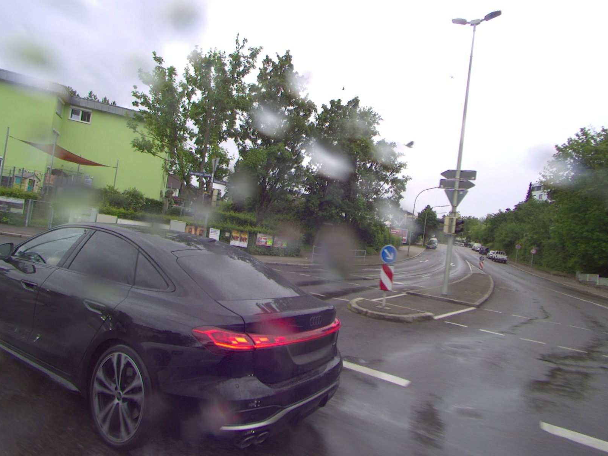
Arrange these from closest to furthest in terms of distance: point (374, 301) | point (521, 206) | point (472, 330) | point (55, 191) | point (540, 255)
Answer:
point (472, 330) → point (374, 301) → point (55, 191) → point (540, 255) → point (521, 206)

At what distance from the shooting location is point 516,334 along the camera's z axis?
8884 millimetres

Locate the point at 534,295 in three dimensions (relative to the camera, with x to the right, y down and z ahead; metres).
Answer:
(12.73, 3.58, 20.74)

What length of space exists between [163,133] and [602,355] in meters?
22.0

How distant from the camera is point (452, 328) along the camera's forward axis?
8453mm

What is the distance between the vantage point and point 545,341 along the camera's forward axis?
27.9 ft

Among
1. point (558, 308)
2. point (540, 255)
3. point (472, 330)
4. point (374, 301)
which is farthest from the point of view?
point (540, 255)

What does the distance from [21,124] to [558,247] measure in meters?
58.4

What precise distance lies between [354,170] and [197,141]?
49.4ft

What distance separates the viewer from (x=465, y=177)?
1405cm

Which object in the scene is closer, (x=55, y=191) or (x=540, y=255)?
(x=55, y=191)

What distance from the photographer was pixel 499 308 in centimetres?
1326

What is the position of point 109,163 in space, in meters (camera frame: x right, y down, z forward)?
(-18.93, -6.06, 36.57)

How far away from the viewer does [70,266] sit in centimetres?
316

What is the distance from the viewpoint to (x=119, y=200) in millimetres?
27843

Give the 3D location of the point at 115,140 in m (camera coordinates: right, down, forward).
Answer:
(-18.40, -8.27, 36.76)

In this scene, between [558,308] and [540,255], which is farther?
[540,255]

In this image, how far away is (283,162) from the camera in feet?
91.0

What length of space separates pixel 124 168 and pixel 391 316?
35517 millimetres

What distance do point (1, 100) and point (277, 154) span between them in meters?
25.6

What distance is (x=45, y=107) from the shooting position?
3256 cm

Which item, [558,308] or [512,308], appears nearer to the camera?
[512,308]

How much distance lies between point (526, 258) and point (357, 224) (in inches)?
1441
